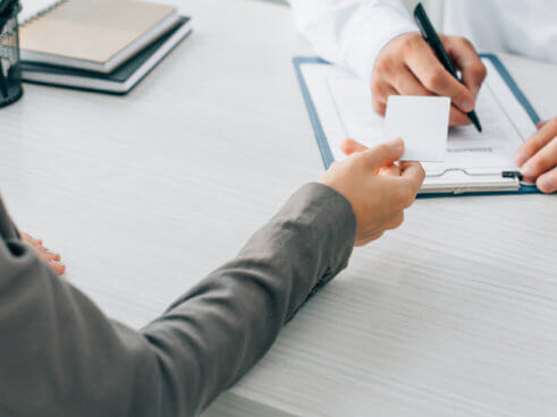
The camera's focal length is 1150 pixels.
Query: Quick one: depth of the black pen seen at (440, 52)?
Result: 115.8 centimetres
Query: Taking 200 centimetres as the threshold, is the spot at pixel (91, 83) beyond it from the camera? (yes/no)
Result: no
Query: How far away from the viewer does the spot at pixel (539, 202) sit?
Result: 104.1 centimetres
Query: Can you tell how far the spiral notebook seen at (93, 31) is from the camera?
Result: 121.8 centimetres
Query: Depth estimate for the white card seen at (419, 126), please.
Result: 105.4 centimetres
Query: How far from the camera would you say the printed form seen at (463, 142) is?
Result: 110.8 centimetres
